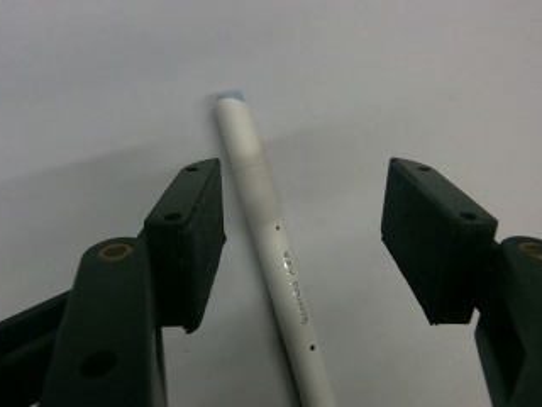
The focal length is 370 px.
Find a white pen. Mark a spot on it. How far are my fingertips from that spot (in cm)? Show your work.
Where the fingertips would meet: pixel (312, 210), depth ≈ 11.2 cm
White pen: pixel (276, 255), depth ≈ 14.3 cm
Forward = object depth − fingertip depth = 14.3 − 11.2 = 3.1 cm
Right of the fingertips ≈ -1.1 cm
Down from the fingertips ≈ 1.8 cm
Straight-line distance = √(forward² + right² + down²) = √(3.1² + (-1.1)² + 1.8²) = 3.7 cm
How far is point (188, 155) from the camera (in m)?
0.14
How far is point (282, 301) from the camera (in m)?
0.14
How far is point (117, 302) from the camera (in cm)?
6.2
